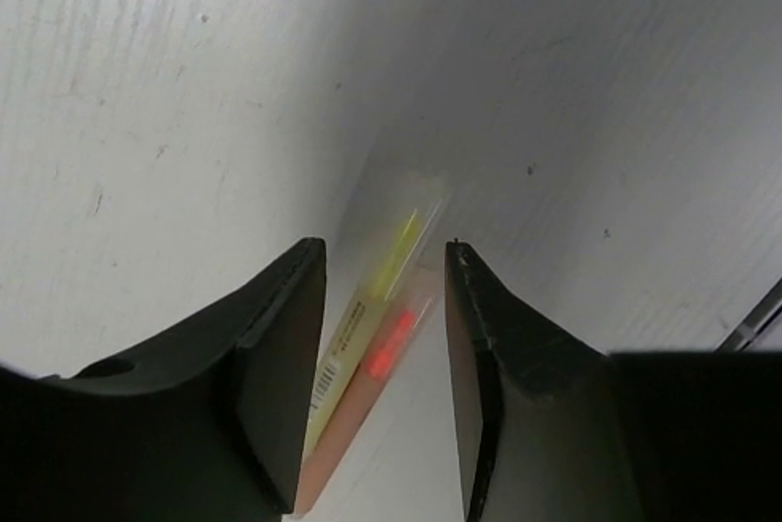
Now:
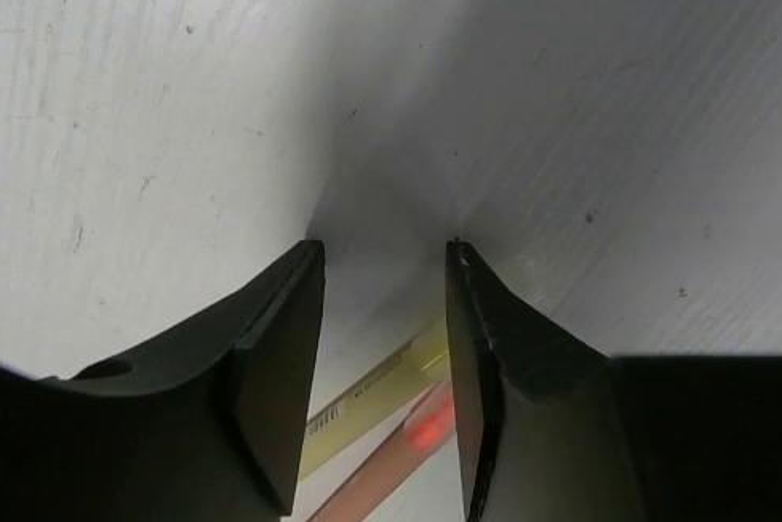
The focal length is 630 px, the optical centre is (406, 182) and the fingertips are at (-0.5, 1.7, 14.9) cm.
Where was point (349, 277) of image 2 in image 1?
[334, 226]
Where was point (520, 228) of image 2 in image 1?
[474, 180]
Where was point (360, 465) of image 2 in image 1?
[338, 410]
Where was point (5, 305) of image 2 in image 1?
[25, 270]
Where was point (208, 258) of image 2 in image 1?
[214, 216]
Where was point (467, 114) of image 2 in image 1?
[431, 85]
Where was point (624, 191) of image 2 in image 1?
[556, 147]
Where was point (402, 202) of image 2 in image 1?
[378, 159]
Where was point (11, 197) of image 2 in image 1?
[39, 169]
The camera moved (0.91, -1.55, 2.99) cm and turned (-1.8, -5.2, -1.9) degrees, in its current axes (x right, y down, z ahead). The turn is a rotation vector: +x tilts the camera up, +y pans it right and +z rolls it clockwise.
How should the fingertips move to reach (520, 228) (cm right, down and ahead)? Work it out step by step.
Same point in image 1: (474, 180)
Lens distortion: small
Corrected for the turn = (474, 180) rotated by (1.8, 5.2, 1.9) degrees = (533, 163)
Disparity in y = 163 − 228 = -65 px
Pixels from centre = 163 − 182 = -19 px
Depth = (focal length × move down − pixels from centre × move ahead) / disparity = (630 × (-1.55) − (-19) × 2.99) / (-65) = (-976.5 − (-56.81)) / (-65) = -919.69 / (-65) = 14.1 cm
Right of the camera = (x − centre x) × depth / focal length = (520 − 406) × 14.1 / 630 = 2.6 cm
Down from the camera = (y − centre y) × depth / focal length = (228 − 182) × 14.1 / 630 = 1.0 cm
From the fingertips = (right, down, depth) − fingertips = (2.6, 1.0, 14.1) − (-0.5, 1.7, 14.9) = (3.1, -0.7, -0.8) cm
Is that point where the fingertips would close? maybe
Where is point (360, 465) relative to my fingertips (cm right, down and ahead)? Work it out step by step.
Same point in image 1: (338, 410)
Lens distortion: small
Corrected for the turn = (338, 410) rotated by (1.8, 5.2, 1.9) degrees = (389, 385)
Disparity in y = 385 − 465 = -80 px
Pixels from centre = 385 − 182 = 203 px
Depth = (focal length × move down − pixels from centre × move ahead) / disparity = (630 × (-1.55) − 203 × 2.99) / (-80) = (-976.5 − 606.97) / (-80) = -1583.47 / (-80) = 19.8 cm
Right of the camera = (x − centre x) × depth / focal length = (360 − 406) × 19.8 / 630 = -1.4 cm
Down from the camera = (y − centre y) × depth / focal length = (465 − 182) × 19.8 / 630 = 8.9 cm
From the fingertips = (right, down, depth) − fingertips = (-1.4, 8.9, 19.8) − (-0.5, 1.7, 14.9) = (-0.9, 7.2, 4.9) cm
Is that point where the fingertips would close? no
